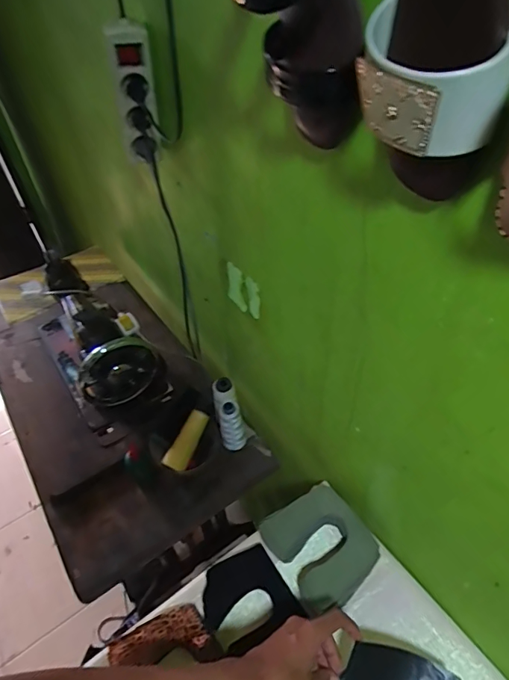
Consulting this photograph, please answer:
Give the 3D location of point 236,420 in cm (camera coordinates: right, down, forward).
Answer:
(-3.2, 14.2, 77.3)

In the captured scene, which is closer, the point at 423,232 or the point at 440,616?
the point at 423,232

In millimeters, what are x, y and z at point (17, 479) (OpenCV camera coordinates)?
(-874, 513, 1610)

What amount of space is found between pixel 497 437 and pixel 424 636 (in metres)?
0.387

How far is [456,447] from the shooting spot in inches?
17.34

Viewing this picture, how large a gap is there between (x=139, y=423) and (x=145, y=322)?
322mm

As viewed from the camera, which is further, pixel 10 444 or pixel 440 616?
pixel 10 444

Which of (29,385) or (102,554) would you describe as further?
(29,385)

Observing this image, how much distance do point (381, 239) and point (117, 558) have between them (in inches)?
25.13

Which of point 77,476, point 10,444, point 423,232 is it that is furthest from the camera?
point 10,444

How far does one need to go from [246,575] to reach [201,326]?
0.483 meters

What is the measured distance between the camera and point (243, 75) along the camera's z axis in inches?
17.33

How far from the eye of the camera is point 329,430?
68.5 centimetres

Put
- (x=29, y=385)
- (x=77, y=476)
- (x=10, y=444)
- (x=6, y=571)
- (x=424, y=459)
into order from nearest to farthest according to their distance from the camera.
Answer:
(x=424, y=459) < (x=77, y=476) < (x=29, y=385) < (x=6, y=571) < (x=10, y=444)

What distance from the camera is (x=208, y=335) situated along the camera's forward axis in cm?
93.6

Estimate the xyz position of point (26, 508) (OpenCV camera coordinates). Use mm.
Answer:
(-796, 587, 1523)

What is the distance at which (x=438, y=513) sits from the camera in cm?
53.3

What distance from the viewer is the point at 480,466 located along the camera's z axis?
0.430m

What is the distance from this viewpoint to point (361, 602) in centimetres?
64.7

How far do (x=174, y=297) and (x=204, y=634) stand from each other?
2.502 ft

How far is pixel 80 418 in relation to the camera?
2.837 feet

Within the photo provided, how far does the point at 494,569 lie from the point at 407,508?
0.116 metres

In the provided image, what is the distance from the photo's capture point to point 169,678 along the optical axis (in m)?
0.400
